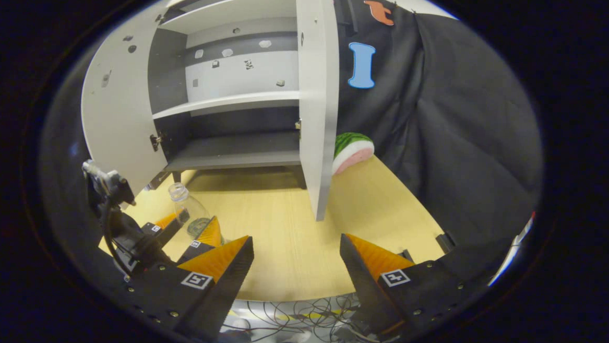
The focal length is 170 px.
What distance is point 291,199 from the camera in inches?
19.64

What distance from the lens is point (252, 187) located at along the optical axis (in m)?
0.541

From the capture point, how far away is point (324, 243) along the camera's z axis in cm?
35.9

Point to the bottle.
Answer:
[190,213]

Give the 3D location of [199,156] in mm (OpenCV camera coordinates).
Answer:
(-361, -59, 490)

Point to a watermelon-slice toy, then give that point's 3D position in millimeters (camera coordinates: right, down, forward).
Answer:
[351,150], at (168, -83, 564)

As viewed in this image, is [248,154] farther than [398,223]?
Yes

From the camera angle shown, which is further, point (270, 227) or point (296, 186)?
point (296, 186)

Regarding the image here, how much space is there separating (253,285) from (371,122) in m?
0.874

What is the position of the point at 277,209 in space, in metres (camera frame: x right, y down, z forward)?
(-0.075, 0.124, 0.460)

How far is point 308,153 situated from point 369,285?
0.272m

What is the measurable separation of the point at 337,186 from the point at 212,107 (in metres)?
0.608

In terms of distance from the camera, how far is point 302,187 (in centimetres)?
54.2

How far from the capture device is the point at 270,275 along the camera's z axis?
0.281 meters

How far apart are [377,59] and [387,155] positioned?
2.021ft

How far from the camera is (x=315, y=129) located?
0.761 feet

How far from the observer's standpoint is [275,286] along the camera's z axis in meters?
0.259

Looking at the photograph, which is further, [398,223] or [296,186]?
[296,186]

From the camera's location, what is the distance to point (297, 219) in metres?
0.428
